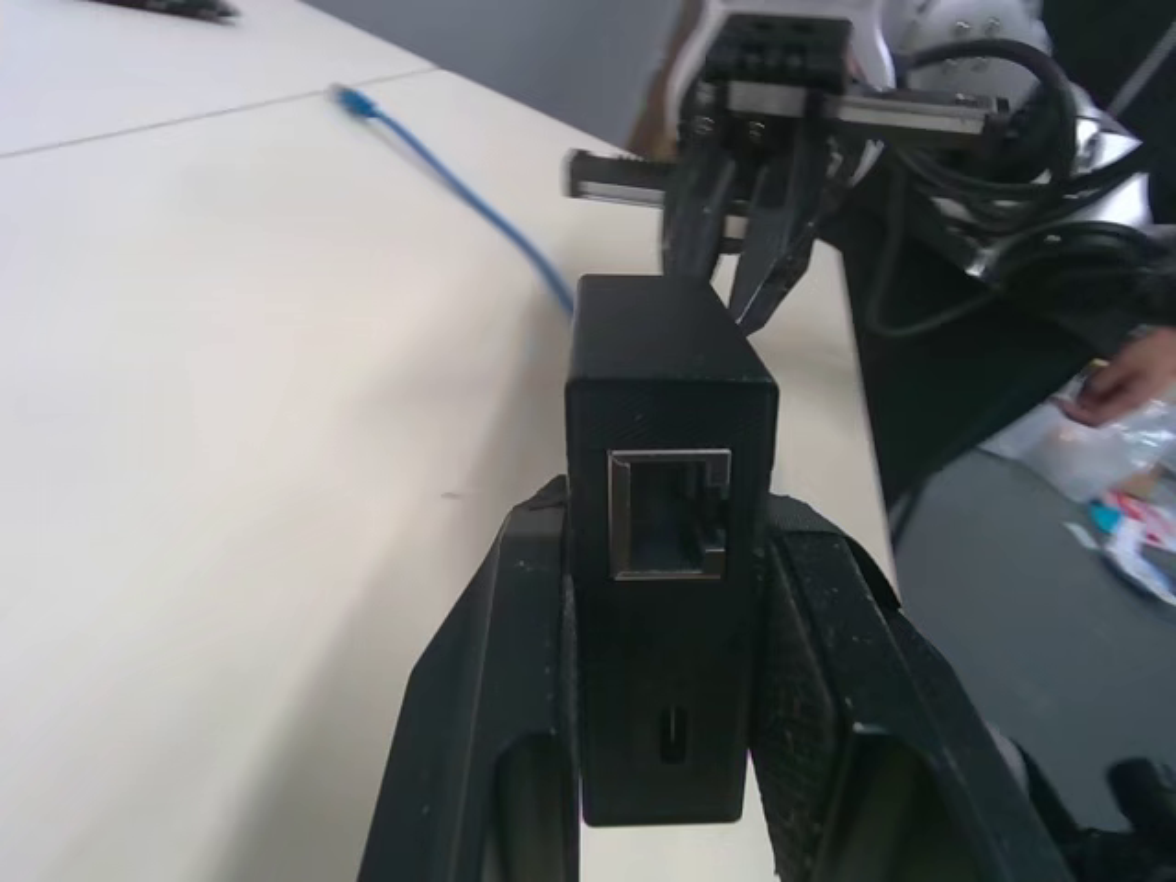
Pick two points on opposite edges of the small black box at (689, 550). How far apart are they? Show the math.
Physical size: about 1.9 cm
Edges: (570, 550), (761, 550)
Size in pixels = 761 - 570 = 191 px
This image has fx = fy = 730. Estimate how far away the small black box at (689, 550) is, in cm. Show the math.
Depth = focal length * physical size / size in pixels = 730 * 1.9 / 191 = 7.3 cm
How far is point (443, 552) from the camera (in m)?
0.21
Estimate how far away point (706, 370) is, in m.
0.07
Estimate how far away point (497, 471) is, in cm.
23.9
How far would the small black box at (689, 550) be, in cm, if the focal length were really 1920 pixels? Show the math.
Depth = focal length * physical size / size in pixels = 1920 * 1.9 / 191 = 19.1 cm
